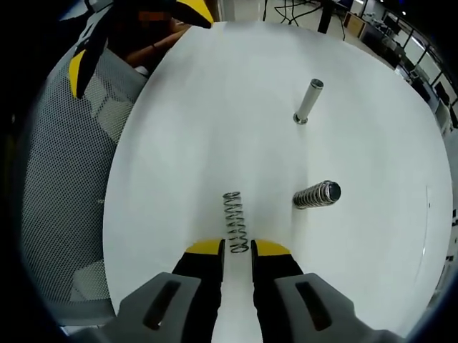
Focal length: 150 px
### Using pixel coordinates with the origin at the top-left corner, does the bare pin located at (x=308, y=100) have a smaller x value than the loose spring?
No.

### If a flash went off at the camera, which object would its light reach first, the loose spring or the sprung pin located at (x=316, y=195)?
The sprung pin.

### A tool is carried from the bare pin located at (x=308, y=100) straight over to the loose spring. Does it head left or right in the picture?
Left.

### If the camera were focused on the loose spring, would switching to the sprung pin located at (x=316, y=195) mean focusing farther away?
No.

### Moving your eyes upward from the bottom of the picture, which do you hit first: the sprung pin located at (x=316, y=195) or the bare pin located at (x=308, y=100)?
The sprung pin.

